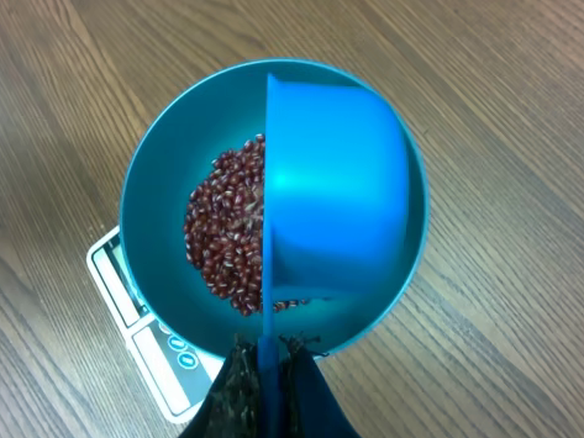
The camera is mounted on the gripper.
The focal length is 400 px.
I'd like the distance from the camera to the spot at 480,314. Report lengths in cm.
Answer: approx. 28.3 cm
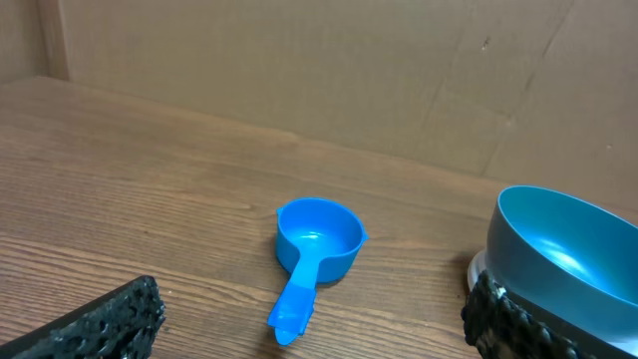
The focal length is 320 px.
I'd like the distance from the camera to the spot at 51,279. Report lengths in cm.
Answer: approx. 26.3 cm
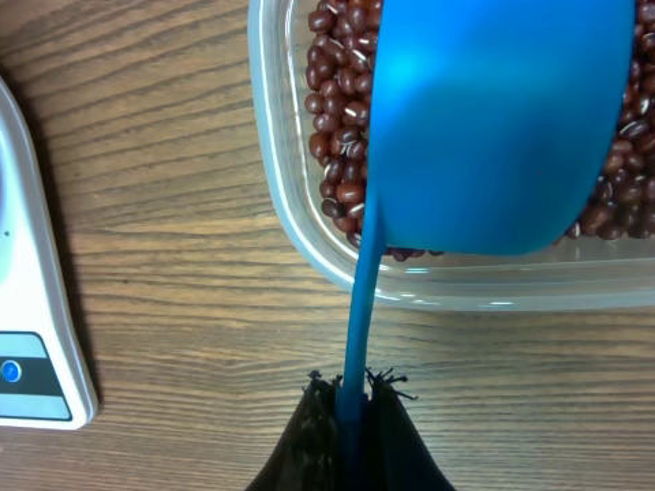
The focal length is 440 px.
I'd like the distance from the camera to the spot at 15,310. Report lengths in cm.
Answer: approx. 23.2 cm
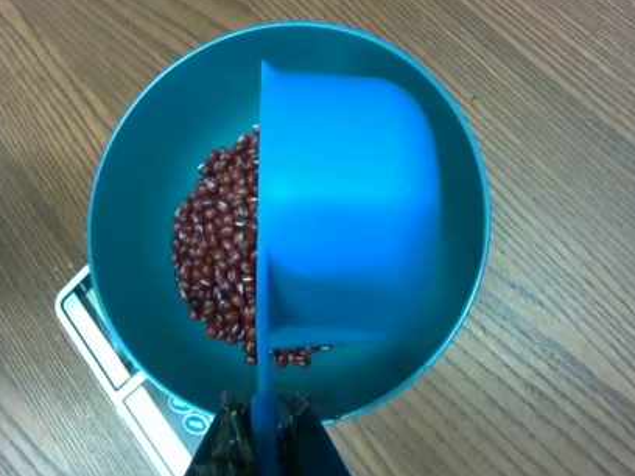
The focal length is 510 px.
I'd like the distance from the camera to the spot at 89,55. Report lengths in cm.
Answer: approx. 34.8 cm
